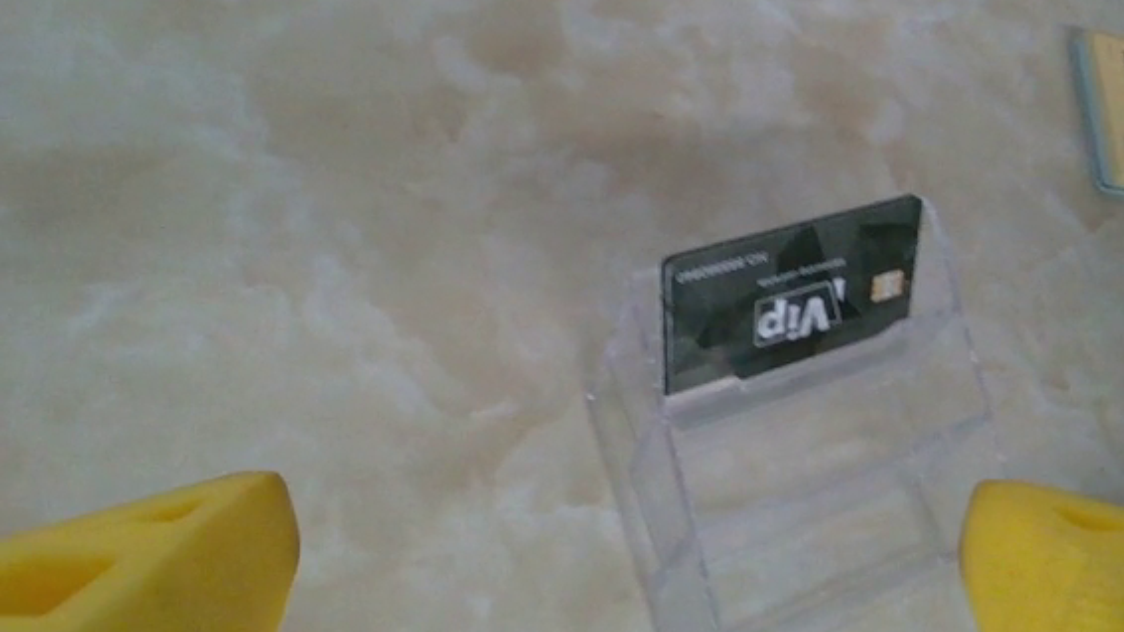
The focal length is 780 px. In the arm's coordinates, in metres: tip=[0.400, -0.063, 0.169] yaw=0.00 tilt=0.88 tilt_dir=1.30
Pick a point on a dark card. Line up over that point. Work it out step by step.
Dark card: at (783, 295)
Going straight down, the gripper lands at: (466, 531)
Offset right in the picture ≈ 0.076 m
Offset up in the picture ≈ 0.062 m
Picture right, in the arm's axes = (cos(yaw), sin(yaw)) = (cos(0.00), sin(0.00)) = (1.000, 0.000)
Picture up, in the arm's axes = (-sin(yaw), cos(yaw)) = (0.000, 1.000)
Move = offset right × picture right + offset up × picture up = 0.076 × (1.000, 0.000) + 0.062 × (0.000, 1.000) = (0.076, 0.062) m
Target = tip + move = (0.400, -0.063) + (0.076, 0.062) = (0.476, -0.001) m
Distance to move = √(0.076² + 0.062²) = 0.098 m
Lined up already (within 0.02 m)? 0.098 ≥ 0.02, so no
